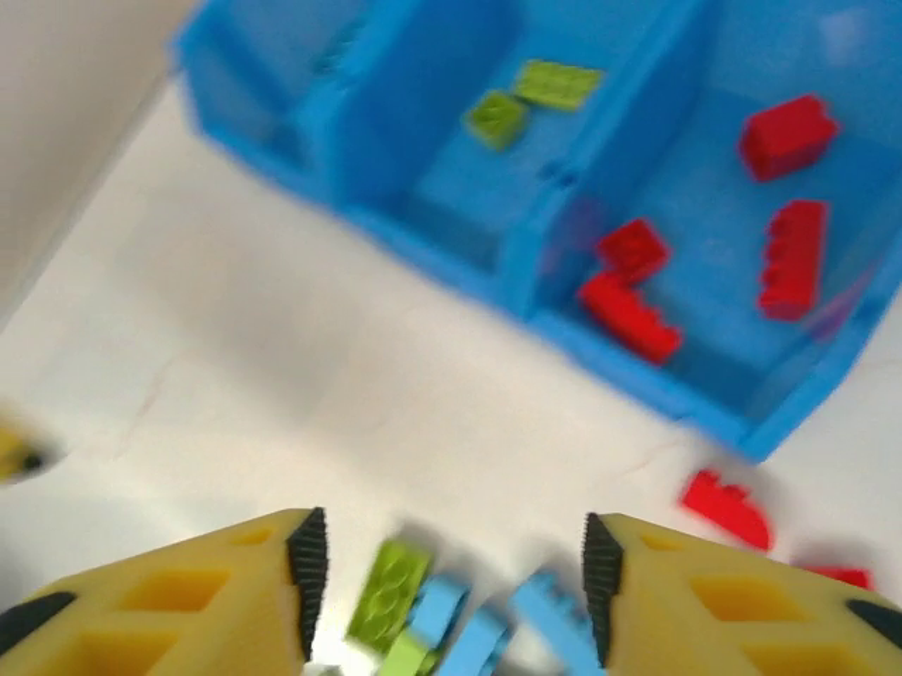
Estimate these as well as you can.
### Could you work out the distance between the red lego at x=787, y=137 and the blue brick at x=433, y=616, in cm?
Approx. 35.3 centimeters.

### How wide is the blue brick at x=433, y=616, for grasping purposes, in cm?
Approx. 2.5 centimeters.

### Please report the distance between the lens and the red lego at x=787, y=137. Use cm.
Approx. 33.2 centimeters.

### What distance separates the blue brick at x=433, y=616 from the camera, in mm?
Approx. 315 millimeters.

